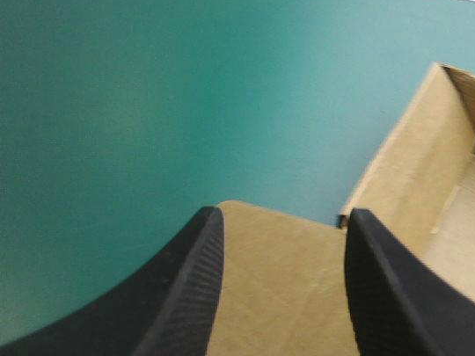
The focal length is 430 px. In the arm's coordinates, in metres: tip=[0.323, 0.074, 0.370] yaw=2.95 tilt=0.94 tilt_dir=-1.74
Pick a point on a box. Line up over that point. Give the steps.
Box: pixel (464, 179)
Going straight down, the gripper lands at: (289, 351)
Offset right in the picture: about 0.175 m
Offset up in the picture: about 0.155 m
Picture right, in the arm's axes = (cos(yaw), sin(yaw)) = (cos(2.95), sin(2.95)) = (-0.982, 0.190)
Picture up, in the arm's axes = (-sin(yaw), cos(yaw)) = (-0.190, -0.982)
Move = offset right * picture right + offset up * picture up = 0.175 * (-0.982, 0.190) + 0.155 * (-0.190, -0.982) = (-0.201, -0.119) m
Target = tip + move = (0.323, 0.074) + (-0.201, -0.119) = (0.122, -0.045) m
Length of the move = sqrt((-0.201)^2 + (-0.119)^2) = 0.234 m
Lined up before moving (within 0.02 m)? 0.234 >= 0.02, so no
